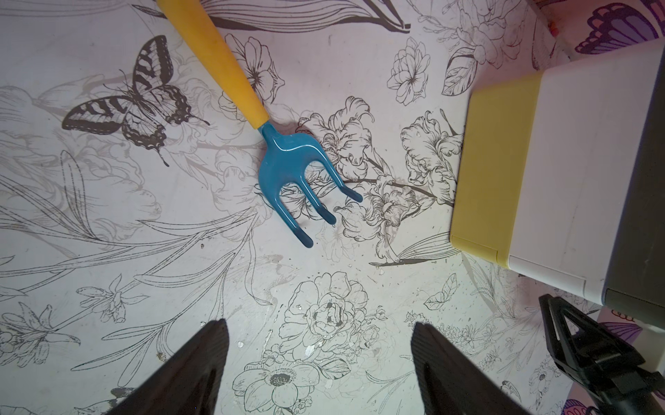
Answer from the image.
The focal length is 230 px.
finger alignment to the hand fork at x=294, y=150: left: 3 cm; up: 3 cm
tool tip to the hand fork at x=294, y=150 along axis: 15 cm
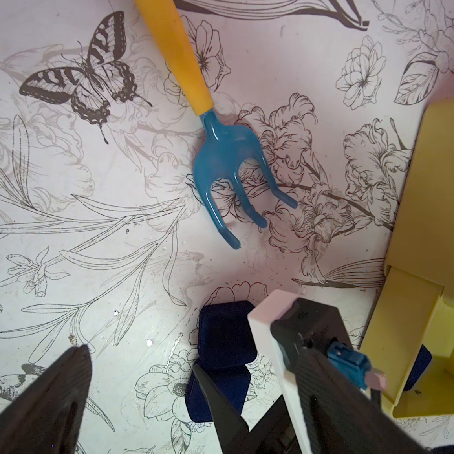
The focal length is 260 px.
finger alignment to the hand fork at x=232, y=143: right: 3 cm; up: 3 cm
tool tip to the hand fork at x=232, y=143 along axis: 17 cm
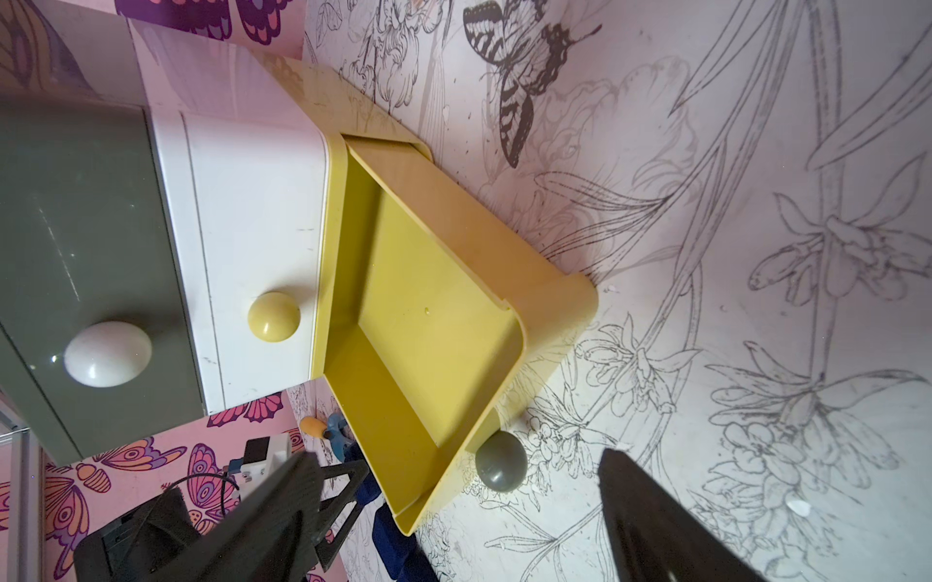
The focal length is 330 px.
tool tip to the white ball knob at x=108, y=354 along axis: 6 cm
